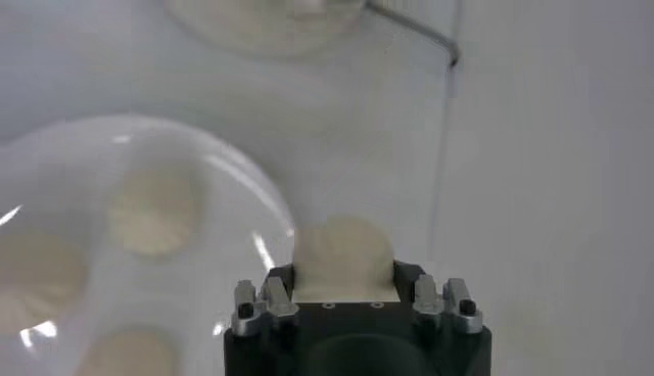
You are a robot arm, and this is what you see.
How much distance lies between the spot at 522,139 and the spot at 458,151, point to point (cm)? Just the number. 9.5
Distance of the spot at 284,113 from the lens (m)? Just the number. 0.399
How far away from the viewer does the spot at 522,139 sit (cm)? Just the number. 40.5
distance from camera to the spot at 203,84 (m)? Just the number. 0.359
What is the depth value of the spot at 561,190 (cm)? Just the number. 35.4
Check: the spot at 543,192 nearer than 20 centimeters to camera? no
